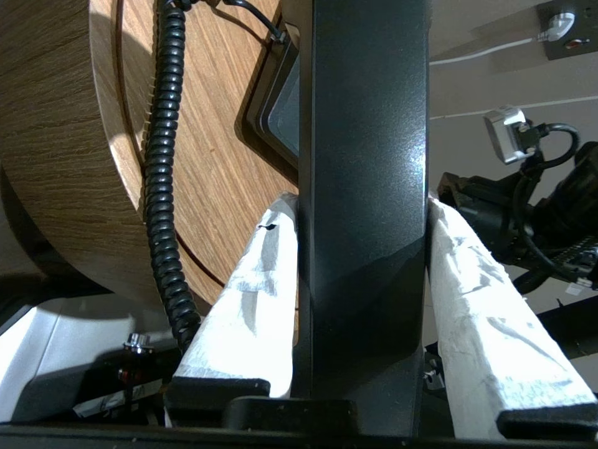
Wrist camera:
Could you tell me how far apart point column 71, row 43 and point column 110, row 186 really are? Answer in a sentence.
The distance is about 0.075 m.
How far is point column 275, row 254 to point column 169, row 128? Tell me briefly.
Just about 0.157 m.
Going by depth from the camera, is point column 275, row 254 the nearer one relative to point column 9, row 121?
Yes.
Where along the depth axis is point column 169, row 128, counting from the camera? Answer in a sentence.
I'd say 0.236 m.
